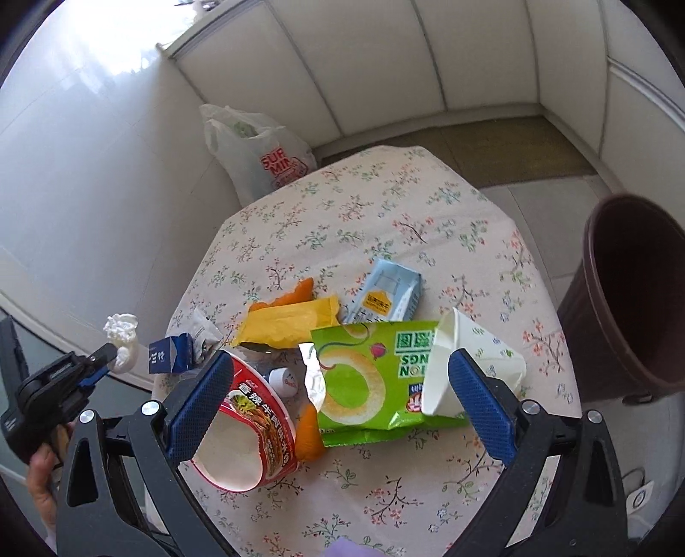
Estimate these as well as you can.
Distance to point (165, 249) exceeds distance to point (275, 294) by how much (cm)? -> 23.2 centimetres
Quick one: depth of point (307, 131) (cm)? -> 88.6 centimetres
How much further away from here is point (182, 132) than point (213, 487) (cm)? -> 41.2 centimetres
